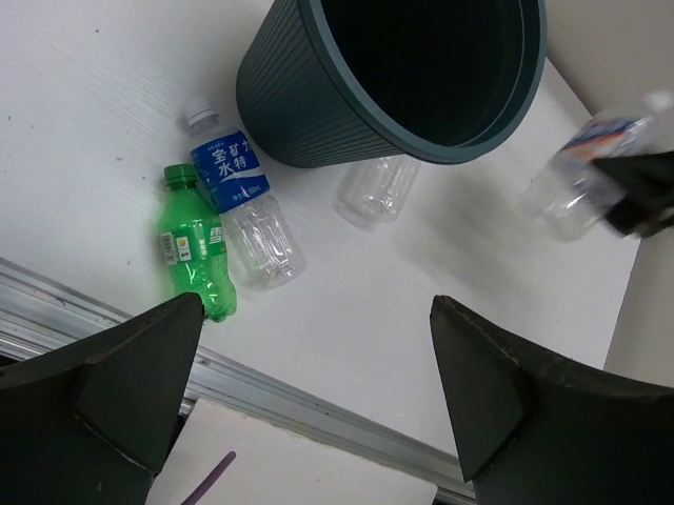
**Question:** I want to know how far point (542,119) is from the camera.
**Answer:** 736 mm

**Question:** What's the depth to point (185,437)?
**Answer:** 444 mm

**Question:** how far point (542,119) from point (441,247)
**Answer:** 336 mm

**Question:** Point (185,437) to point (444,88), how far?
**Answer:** 454 mm

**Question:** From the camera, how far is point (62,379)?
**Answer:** 75 mm

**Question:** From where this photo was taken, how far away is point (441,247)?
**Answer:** 624 mm

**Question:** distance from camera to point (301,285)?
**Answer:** 512 mm

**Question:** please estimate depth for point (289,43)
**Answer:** 301 mm

